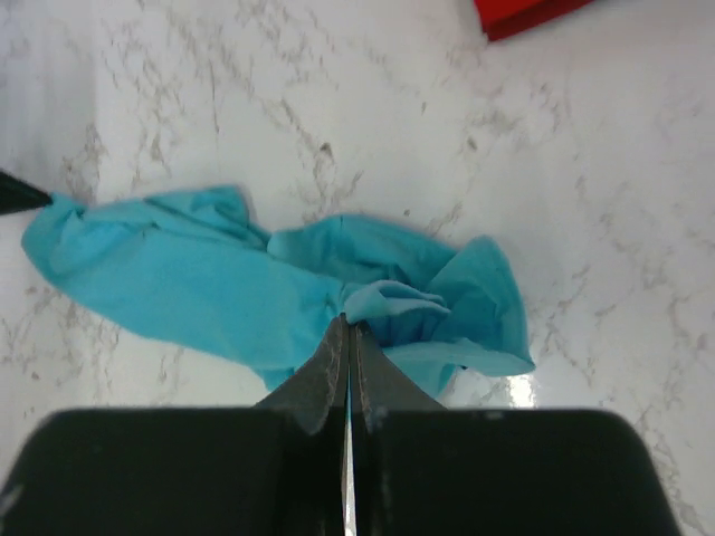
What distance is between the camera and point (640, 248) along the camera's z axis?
0.329 m

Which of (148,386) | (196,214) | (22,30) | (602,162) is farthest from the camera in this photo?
(22,30)

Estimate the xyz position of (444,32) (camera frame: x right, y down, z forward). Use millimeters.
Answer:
(80, -212, 389)

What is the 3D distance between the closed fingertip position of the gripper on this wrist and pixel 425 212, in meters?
0.242

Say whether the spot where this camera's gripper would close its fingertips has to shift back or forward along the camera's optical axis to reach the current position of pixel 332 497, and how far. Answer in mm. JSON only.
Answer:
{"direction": "back", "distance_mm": 88}

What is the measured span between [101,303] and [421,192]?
32.5cm

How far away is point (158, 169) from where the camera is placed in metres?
0.447

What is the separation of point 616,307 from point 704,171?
122mm

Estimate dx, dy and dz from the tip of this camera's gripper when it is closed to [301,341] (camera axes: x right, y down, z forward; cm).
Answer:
(-3.9, 3.3, 17.8)

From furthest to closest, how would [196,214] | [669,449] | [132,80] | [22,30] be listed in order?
[22,30] > [132,80] > [196,214] > [669,449]

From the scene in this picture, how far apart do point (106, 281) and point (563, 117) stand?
43.6cm

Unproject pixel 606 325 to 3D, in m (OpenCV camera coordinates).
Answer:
(0.190, 0.043, 0.329)

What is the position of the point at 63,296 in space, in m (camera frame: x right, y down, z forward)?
(-0.309, 0.029, 0.456)

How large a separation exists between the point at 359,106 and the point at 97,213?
274 millimetres

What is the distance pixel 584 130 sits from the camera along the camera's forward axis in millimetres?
350

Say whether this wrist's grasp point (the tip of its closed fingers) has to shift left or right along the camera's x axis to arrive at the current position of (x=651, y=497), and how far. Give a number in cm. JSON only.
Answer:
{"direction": "right", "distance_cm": 2.3}

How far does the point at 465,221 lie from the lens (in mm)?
364

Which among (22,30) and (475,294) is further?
(22,30)

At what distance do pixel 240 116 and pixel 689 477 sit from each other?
47.5cm

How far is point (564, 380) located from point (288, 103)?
34.3 cm

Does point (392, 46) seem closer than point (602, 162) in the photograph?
No

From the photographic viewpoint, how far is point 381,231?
360 millimetres

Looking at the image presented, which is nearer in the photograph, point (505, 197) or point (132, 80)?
point (505, 197)

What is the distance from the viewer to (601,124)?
1.138 feet

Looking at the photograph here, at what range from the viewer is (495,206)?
0.359 m

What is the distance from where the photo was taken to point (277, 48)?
1.410 feet

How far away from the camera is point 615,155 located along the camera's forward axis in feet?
1.121
